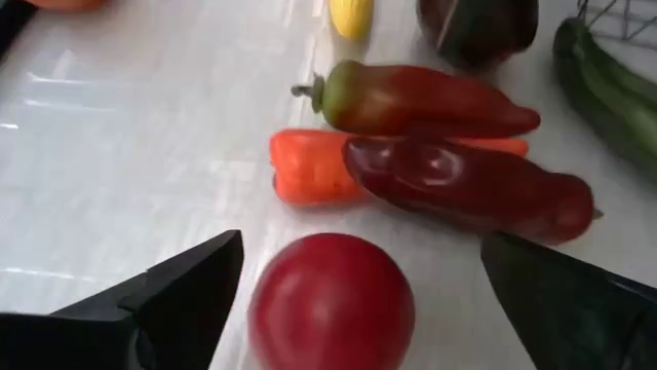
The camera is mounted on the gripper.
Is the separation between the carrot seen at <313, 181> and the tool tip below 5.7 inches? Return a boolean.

true

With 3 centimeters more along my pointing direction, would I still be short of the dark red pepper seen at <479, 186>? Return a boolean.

true

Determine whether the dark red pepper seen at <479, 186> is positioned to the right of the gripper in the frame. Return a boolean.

true

